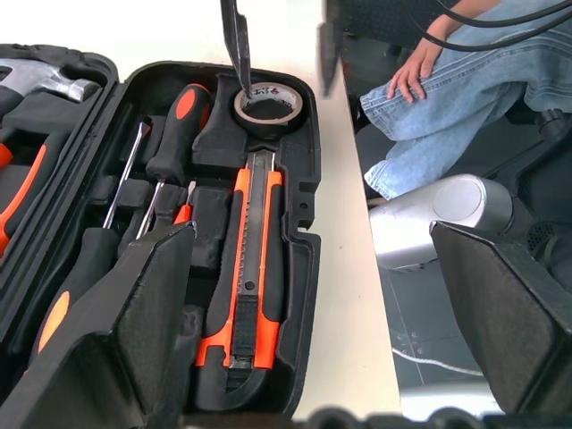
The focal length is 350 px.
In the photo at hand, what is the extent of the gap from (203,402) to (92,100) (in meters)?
0.205

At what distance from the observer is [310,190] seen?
0.219m

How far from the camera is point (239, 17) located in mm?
216

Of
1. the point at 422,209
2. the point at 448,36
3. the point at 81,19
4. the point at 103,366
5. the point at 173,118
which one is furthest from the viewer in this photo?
the point at 448,36

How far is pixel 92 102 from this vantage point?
238 millimetres

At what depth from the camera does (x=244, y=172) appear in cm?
22.4

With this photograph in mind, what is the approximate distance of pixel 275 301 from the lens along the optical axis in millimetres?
180

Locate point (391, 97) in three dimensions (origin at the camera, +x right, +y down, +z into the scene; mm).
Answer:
(233, -265, 786)

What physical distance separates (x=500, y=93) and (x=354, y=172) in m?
0.620

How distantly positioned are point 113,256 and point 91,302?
5.52 inches

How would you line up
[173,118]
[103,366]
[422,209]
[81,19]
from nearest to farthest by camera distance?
[103,366] < [173,118] < [81,19] < [422,209]

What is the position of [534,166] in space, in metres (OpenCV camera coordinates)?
(0.345, -0.070, 0.487)

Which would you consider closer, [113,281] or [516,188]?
[113,281]

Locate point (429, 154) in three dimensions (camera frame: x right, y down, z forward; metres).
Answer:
(0.322, -0.141, 0.794)

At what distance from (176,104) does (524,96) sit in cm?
73.7

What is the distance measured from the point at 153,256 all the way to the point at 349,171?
0.671 feet

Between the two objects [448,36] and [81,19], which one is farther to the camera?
[448,36]

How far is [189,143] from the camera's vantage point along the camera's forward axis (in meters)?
0.233

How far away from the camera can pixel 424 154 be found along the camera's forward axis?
0.798 meters

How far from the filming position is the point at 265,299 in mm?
180

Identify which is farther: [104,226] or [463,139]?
[463,139]

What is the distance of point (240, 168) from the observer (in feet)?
0.758
